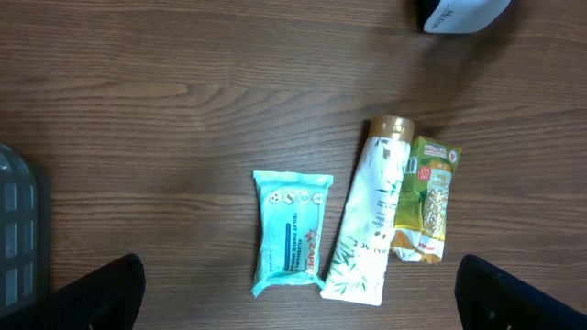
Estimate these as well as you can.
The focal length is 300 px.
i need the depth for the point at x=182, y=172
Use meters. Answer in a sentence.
The distance between the lens and the point at x=182, y=172 is 0.327 meters.
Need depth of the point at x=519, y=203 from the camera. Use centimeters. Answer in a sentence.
From the viewpoint of this photo, the point at x=519, y=203 is 38.5 centimeters away.
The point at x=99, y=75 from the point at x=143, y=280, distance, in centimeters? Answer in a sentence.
A string stretched from the point at x=99, y=75 to the point at x=143, y=280 would measure 31.2 centimeters.
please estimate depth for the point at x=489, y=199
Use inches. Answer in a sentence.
The point at x=489, y=199 is at a depth of 14.9 inches.
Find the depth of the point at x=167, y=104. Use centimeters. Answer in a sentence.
From where the picture was taken, the point at x=167, y=104 is about 33.1 centimeters away.
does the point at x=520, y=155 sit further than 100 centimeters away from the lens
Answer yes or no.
no
